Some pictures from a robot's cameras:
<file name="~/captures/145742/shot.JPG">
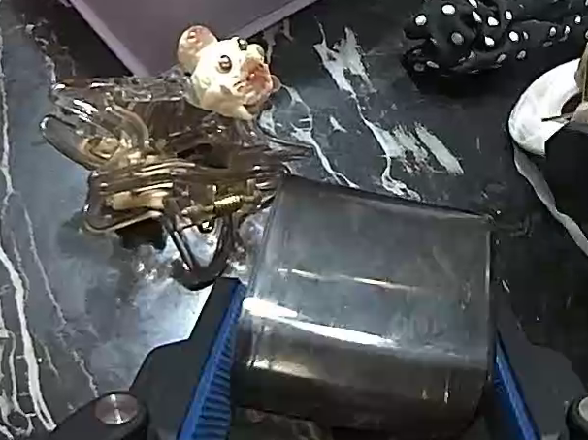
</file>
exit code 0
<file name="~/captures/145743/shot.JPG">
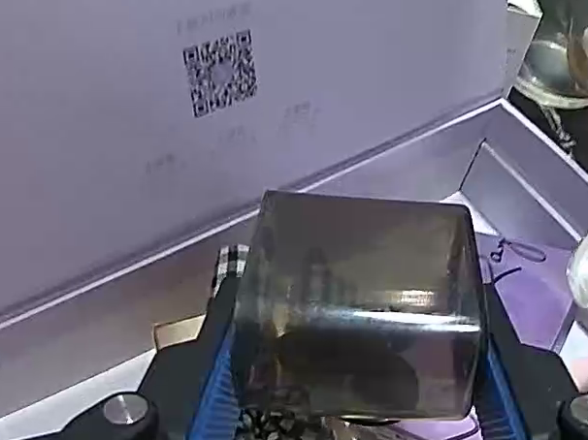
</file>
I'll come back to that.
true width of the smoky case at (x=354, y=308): 0.04 m.
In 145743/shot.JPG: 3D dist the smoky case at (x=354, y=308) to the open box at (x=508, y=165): 0.15 m.
